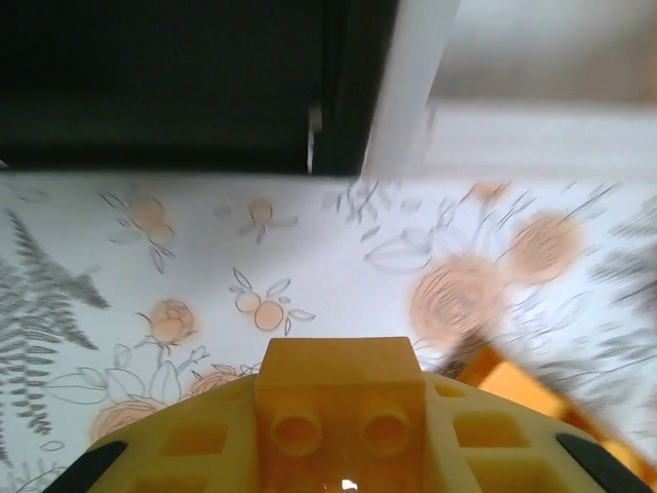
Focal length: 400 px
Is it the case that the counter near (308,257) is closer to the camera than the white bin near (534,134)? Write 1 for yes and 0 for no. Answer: 0
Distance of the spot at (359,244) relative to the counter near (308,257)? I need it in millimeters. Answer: 21 mm
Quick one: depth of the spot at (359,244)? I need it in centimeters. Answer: 16 cm
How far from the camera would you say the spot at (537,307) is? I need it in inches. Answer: 7 in
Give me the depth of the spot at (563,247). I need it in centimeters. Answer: 16 cm
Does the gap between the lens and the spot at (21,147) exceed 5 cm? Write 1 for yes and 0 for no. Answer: 1
